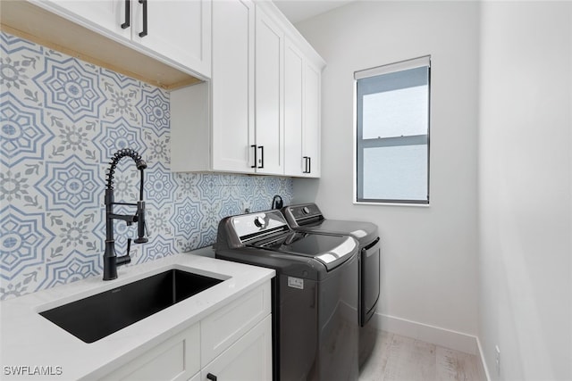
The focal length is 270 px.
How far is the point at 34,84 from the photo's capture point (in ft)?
3.21

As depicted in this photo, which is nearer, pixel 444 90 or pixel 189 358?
pixel 189 358

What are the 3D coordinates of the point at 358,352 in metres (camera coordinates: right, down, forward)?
(0.45, 1.02, 1.67)

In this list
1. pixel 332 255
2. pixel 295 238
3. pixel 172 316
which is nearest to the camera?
pixel 172 316

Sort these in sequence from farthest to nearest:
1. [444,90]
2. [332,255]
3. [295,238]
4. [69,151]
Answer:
[444,90] → [295,238] → [332,255] → [69,151]

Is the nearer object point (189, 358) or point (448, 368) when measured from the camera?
point (189, 358)

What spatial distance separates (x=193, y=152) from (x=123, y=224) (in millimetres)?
479

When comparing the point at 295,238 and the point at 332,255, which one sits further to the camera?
the point at 295,238

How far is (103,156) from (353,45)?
2.23 metres

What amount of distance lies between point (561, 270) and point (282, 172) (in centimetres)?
149

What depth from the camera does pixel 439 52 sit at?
210cm

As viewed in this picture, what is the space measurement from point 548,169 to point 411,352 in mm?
1831

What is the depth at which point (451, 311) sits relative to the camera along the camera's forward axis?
207 cm

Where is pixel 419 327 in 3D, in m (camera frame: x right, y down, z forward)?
(1.08, 1.12, 2.17)

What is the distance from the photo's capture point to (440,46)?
209 centimetres

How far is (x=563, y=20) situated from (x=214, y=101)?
1230 millimetres

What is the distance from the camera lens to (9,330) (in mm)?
739

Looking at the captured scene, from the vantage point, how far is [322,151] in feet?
8.57

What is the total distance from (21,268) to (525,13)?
77.8 inches

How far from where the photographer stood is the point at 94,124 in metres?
1.16

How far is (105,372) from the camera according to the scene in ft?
1.98

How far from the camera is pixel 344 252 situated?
1.45 meters

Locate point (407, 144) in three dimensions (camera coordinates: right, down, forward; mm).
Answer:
(1054, -401, 2314)
